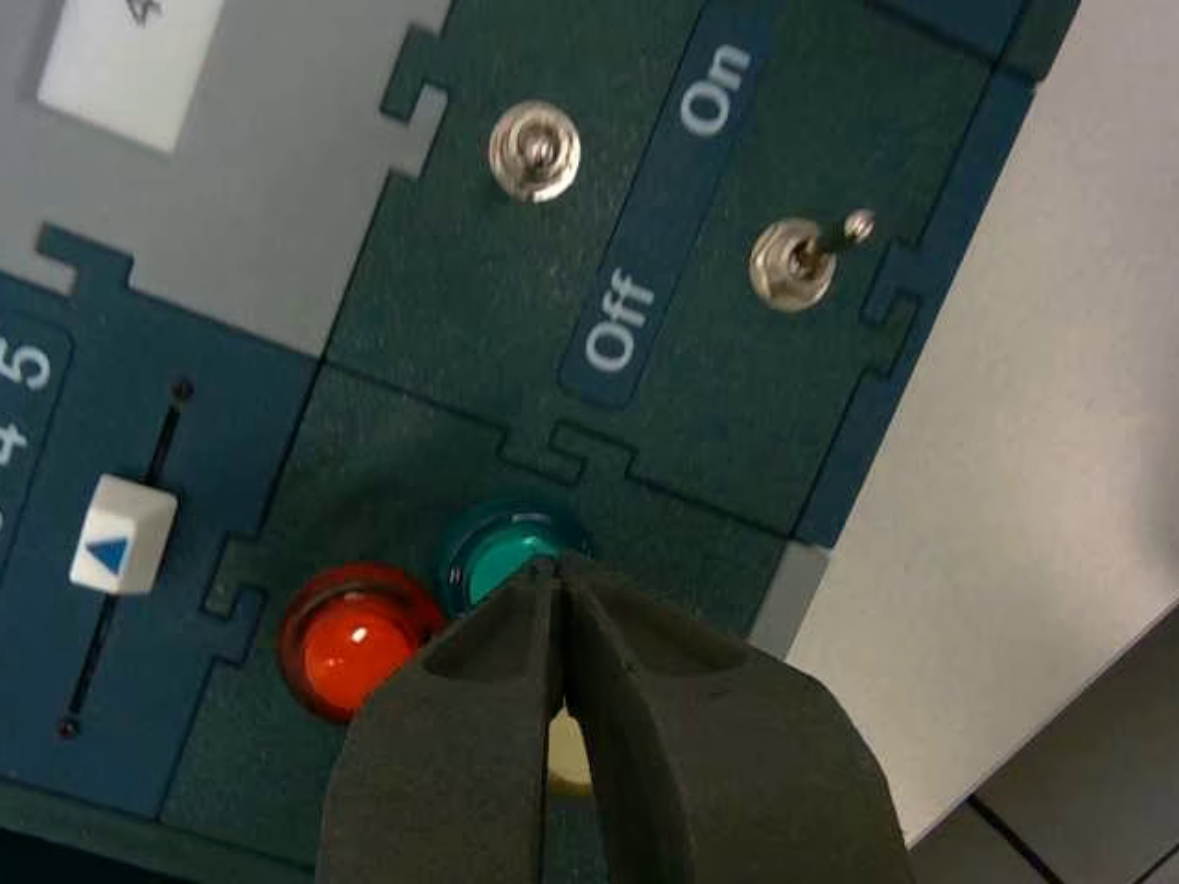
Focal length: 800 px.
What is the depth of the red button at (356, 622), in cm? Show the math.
Physical size ~ 3.0 cm
Edge pixels: (292, 687), (404, 575)
Size in the image = sqrt((404 - 292)**2 + (687 - 575)**2) = 158 px
Depth = focal length * physical size / size in the image = 800 * 3.0 / 158 = 15.2 cm
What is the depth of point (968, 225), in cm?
15.7
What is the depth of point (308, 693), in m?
0.154
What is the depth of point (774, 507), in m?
0.162
